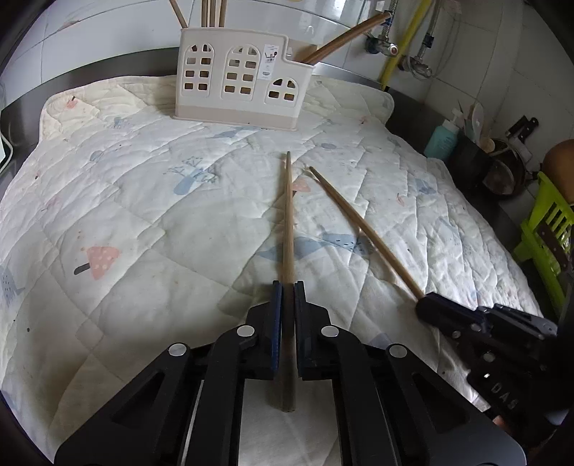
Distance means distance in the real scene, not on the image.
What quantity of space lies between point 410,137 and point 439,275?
0.578 m

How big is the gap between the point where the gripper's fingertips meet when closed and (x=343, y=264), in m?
0.047

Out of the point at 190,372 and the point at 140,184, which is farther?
the point at 140,184

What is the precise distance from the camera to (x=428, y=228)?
0.704 ft

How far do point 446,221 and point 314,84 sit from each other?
1.129 feet

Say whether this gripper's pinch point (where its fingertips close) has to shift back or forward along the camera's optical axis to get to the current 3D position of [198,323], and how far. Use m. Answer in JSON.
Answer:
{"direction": "back", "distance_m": 0.028}

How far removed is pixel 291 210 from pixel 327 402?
5.34 inches

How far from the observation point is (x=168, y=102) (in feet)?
0.943

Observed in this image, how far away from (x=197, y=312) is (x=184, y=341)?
1.9cm

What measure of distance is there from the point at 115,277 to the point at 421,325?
206mm

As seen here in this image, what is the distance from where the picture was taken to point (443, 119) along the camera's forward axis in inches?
18.23

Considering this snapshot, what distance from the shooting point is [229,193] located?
177 millimetres

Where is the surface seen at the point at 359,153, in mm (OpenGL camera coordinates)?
(107, 119, -309)

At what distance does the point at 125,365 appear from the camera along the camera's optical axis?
0.073 metres

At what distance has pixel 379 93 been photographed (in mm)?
418

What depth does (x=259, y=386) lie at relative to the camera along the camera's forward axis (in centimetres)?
8.8

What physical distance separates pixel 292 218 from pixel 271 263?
0.047 m

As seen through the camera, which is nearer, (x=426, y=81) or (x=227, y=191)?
(x=227, y=191)

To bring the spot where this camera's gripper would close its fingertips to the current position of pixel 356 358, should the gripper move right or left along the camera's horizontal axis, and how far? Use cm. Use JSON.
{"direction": "right", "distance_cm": 2.3}

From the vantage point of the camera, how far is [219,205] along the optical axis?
164 millimetres

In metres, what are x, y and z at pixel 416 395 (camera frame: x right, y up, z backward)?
(0.037, -0.048, -0.043)

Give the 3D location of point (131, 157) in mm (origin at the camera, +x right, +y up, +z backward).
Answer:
(-169, 80, -183)

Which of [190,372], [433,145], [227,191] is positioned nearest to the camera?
[190,372]

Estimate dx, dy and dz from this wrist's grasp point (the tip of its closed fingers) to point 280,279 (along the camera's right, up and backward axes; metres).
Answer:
(-0.005, 0.006, -0.003)

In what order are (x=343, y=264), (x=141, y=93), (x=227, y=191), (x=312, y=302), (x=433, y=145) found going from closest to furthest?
1. (x=312, y=302)
2. (x=343, y=264)
3. (x=227, y=191)
4. (x=141, y=93)
5. (x=433, y=145)

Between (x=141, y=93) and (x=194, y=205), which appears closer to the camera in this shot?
(x=194, y=205)

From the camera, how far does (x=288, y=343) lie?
105 mm
